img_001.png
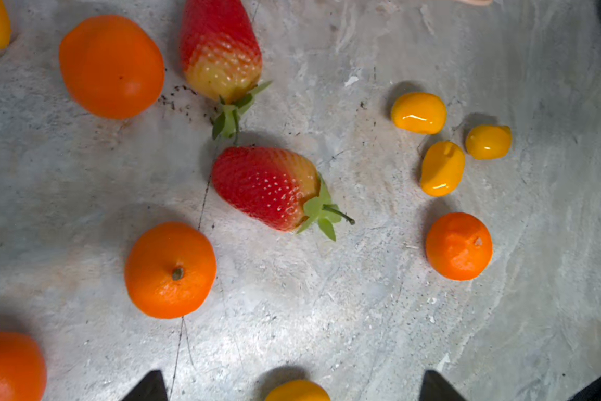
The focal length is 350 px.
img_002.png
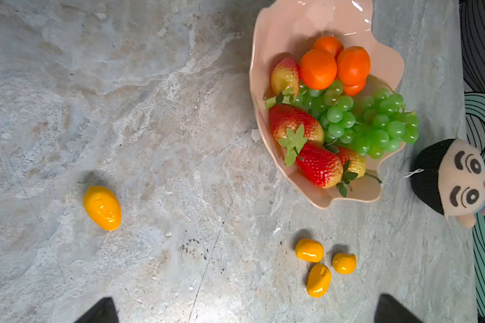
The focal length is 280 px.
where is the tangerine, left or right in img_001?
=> left
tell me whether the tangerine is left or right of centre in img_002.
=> right
